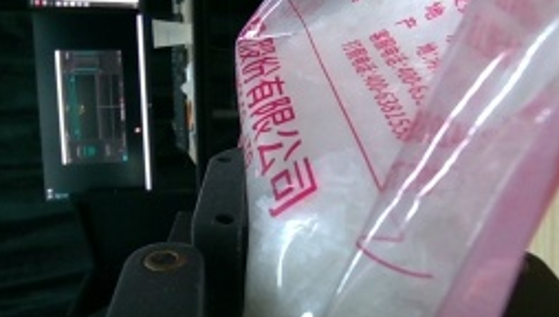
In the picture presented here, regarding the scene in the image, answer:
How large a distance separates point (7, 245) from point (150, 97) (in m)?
1.06

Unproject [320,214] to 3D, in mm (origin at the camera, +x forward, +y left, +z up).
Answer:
(74, -6, -9)

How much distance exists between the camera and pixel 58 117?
1.73 meters

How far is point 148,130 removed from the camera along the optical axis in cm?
177.1

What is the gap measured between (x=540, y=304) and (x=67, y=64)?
6.098 ft

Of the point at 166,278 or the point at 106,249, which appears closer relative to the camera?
the point at 166,278

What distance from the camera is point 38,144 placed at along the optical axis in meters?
2.12

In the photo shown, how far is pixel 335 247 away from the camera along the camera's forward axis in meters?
0.07

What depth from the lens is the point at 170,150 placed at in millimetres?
1806

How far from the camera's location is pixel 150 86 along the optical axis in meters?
1.75

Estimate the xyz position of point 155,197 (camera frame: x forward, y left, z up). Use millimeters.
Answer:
(1893, 495, -155)

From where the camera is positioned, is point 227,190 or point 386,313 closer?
point 386,313

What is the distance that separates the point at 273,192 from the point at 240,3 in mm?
2083

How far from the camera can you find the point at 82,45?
5.602ft

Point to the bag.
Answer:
(384,146)

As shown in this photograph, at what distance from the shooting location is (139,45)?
68.07 inches

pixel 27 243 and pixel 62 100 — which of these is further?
pixel 27 243
